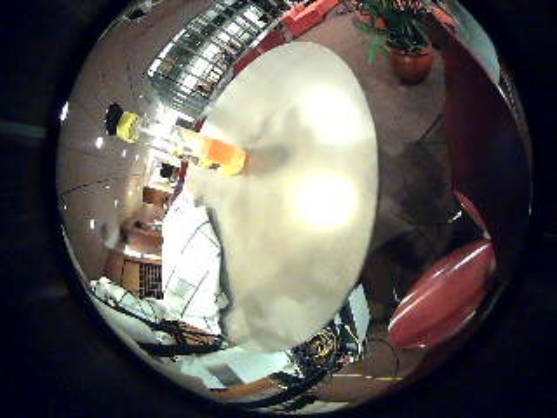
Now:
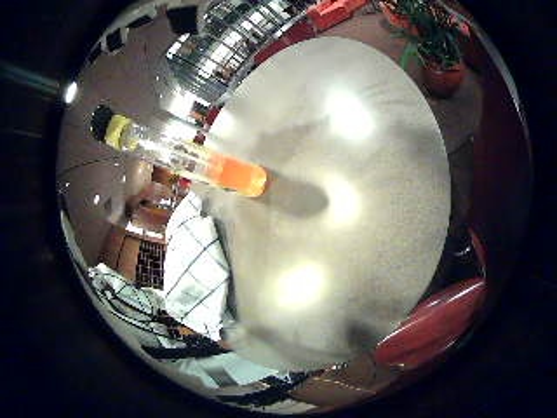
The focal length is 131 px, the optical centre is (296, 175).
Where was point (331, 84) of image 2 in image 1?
[291, 78]
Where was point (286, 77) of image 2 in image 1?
[259, 80]
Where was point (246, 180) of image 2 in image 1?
[229, 155]
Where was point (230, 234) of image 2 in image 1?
[221, 217]
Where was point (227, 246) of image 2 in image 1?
[218, 228]
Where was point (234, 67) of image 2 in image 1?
[214, 79]
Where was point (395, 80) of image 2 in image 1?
[335, 63]
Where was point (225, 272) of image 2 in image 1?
[217, 251]
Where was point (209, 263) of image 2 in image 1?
[202, 244]
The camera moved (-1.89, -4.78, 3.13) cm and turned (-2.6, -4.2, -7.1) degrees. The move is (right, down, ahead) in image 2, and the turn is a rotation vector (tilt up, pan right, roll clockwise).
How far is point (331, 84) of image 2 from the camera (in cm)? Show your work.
Match in image 1: (291, 78)
Lens distortion: too large to triangulate
Depth: about 13.7 cm
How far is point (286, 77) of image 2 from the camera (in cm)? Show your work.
Match in image 1: (259, 80)
Lens distortion: too large to triangulate
Depth: about 22.5 cm
